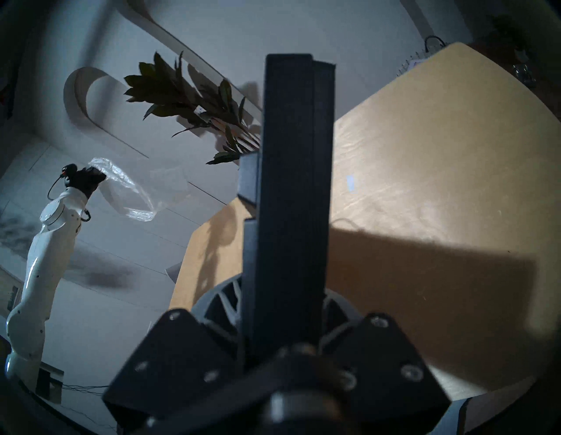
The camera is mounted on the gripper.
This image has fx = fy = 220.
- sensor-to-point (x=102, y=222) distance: 200 centimeters
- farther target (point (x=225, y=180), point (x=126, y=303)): Point (x=225, y=180)
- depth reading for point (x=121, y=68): 134 centimeters
